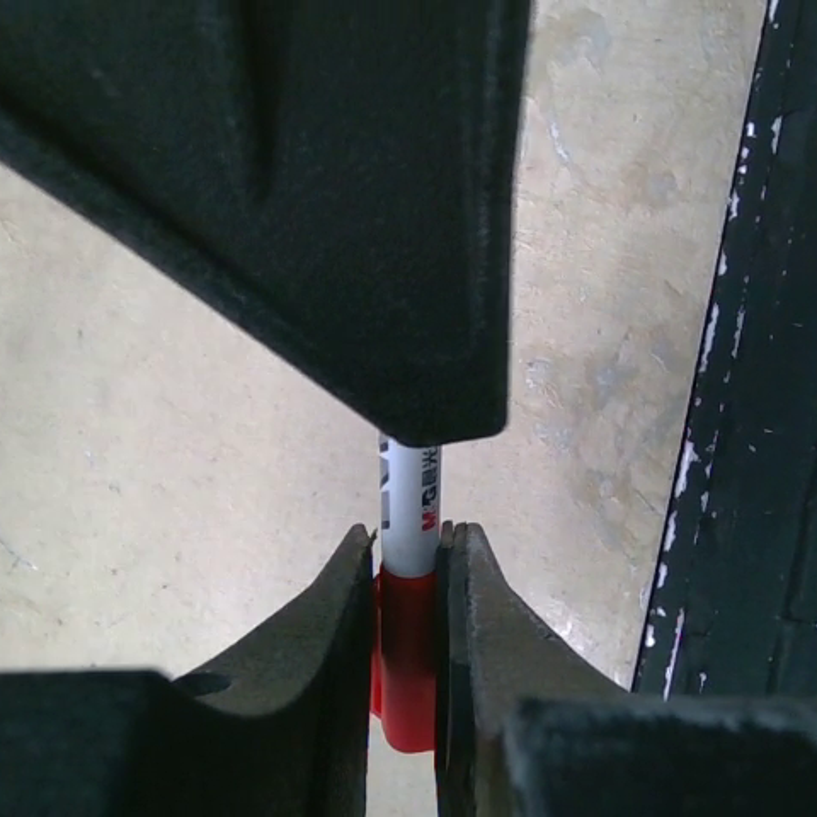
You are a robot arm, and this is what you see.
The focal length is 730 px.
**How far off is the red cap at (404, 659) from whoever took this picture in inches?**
About 5.0in.

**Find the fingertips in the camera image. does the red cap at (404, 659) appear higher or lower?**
Lower.

